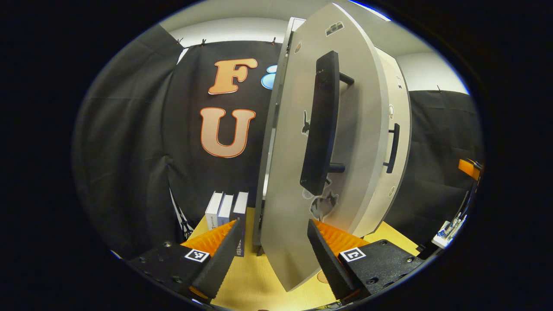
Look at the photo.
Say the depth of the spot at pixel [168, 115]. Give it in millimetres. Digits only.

616

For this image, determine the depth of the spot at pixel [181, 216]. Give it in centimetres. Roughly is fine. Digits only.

76

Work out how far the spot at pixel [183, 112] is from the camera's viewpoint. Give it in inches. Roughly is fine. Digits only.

25

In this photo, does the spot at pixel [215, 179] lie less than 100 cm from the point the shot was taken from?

Yes

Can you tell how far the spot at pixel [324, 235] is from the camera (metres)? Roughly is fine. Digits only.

0.11

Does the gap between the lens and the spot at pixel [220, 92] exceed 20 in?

Yes

